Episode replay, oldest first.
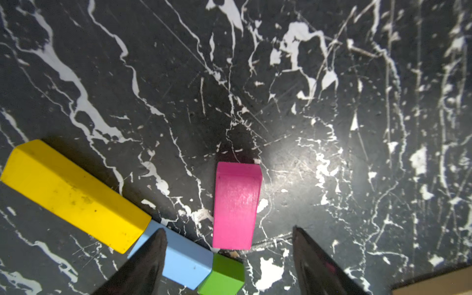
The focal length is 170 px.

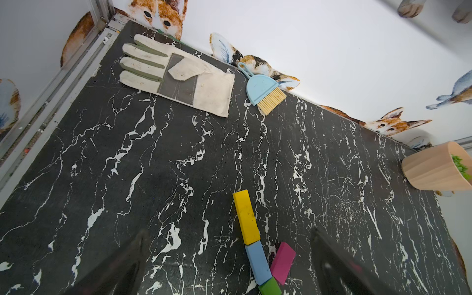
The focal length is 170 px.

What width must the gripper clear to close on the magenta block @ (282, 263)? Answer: Maybe 3.5 centimeters.
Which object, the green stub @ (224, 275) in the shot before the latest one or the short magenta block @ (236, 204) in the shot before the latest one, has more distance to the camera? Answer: It would be the green stub.
